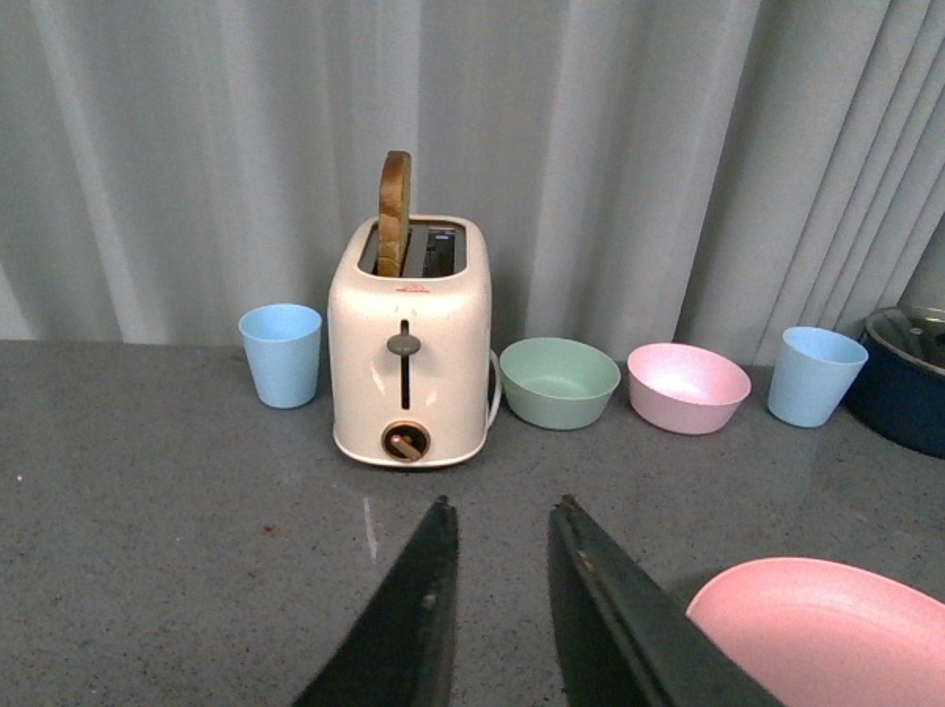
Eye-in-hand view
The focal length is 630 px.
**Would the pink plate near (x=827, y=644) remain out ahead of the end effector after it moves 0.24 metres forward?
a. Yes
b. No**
b. No

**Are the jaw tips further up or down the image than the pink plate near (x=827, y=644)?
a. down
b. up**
b. up

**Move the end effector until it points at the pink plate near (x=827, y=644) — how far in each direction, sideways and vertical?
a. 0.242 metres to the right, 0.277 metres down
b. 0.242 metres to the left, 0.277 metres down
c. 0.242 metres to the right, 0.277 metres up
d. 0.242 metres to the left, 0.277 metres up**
a. 0.242 metres to the right, 0.277 metres down

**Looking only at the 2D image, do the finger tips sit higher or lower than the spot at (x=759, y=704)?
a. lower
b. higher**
b. higher

